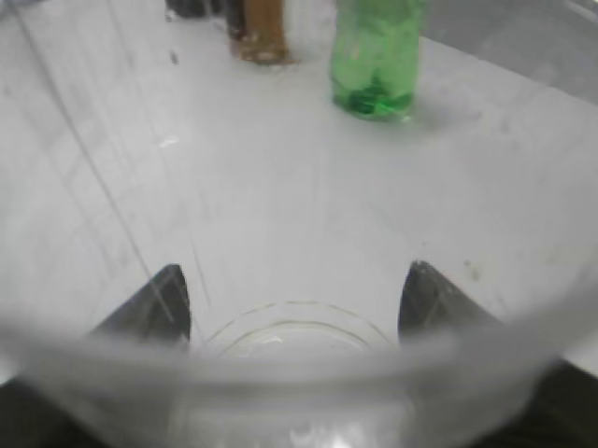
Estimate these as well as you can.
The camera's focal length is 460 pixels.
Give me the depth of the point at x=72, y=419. 0.060 meters.
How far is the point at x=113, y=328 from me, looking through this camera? 0.086 meters.
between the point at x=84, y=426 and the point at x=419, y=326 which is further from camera The point at x=419, y=326.
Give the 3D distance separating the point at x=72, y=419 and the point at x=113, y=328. 0.027 meters.
